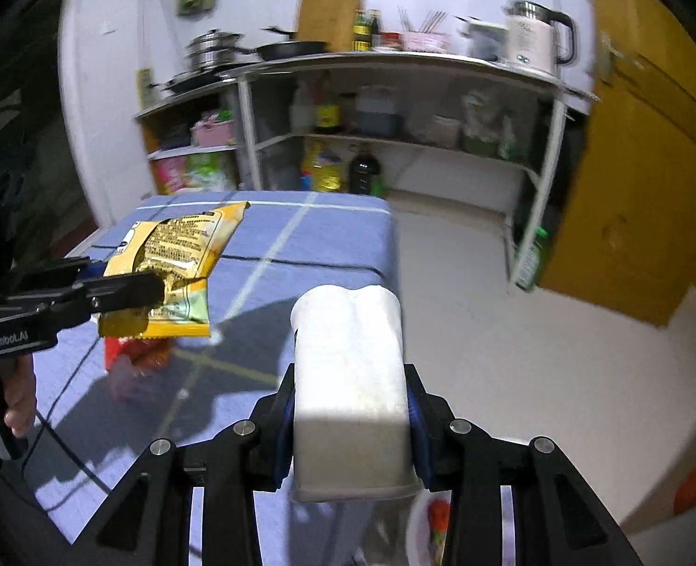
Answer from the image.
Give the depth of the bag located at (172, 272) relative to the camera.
around 13.0 centimetres
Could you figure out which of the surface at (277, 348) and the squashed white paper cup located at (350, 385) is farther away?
the surface at (277, 348)
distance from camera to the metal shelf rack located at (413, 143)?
around 97.7 centimetres
